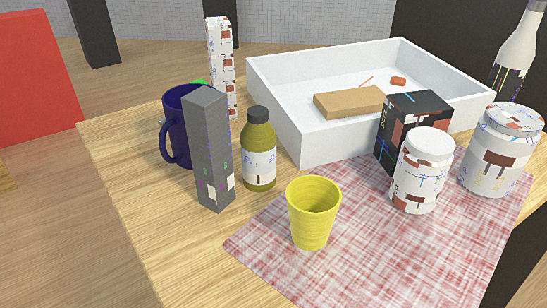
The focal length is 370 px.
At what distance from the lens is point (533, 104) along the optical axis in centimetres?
85.1

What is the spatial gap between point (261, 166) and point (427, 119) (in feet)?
0.84

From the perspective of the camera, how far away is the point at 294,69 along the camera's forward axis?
32.91 inches

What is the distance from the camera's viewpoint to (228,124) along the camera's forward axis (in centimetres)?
47.6

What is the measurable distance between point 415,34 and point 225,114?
814mm

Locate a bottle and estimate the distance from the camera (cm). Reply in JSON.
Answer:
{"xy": [517, 54], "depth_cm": 64.9}

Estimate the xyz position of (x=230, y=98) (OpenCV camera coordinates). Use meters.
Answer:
(-0.082, -0.105, 0.705)

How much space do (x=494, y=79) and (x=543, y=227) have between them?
49.2 cm

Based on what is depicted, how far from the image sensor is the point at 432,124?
548 millimetres

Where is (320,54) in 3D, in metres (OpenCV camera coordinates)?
(0.107, -0.226, 0.837)

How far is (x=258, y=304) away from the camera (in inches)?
16.77

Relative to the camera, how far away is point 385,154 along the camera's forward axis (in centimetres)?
60.2

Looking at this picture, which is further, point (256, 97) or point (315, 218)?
point (256, 97)

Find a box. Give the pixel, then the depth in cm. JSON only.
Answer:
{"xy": [349, 102], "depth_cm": 74.6}

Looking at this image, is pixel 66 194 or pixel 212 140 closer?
pixel 212 140

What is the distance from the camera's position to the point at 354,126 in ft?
1.96

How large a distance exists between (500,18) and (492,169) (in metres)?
0.52

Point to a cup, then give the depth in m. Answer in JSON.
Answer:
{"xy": [313, 200], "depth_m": 0.496}

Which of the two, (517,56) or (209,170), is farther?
(517,56)

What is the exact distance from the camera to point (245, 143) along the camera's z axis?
52.2cm
